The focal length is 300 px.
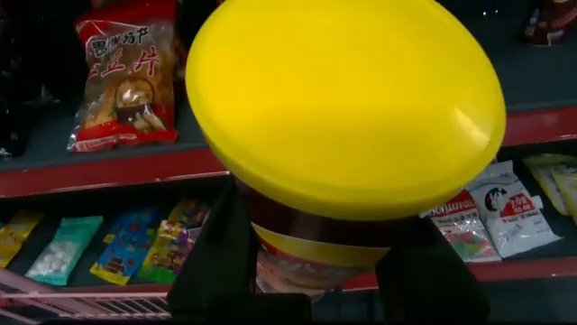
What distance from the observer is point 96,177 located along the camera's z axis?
1.449 feet

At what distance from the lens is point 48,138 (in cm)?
52.4

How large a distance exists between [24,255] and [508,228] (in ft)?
4.318

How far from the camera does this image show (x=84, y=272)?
2.621 feet

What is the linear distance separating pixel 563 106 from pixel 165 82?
0.547 metres

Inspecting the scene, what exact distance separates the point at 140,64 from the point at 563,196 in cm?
96.5

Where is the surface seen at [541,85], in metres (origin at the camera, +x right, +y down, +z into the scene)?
(0.337, -0.110, 0.386)

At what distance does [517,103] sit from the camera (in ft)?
1.197

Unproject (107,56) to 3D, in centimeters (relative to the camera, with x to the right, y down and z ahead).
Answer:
(-30.0, -18.5, 48.0)

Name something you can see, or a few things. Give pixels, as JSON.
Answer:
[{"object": "yellow lid", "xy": [347, 99]}]

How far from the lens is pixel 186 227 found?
0.822 meters

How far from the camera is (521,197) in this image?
69.3 centimetres

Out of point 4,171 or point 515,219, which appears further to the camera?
point 515,219

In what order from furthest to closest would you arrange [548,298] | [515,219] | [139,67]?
[548,298]
[515,219]
[139,67]

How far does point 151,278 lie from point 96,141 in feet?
1.418

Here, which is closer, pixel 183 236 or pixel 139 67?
pixel 139 67

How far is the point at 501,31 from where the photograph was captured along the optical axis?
0.521 m

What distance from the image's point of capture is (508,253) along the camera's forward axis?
0.645 metres
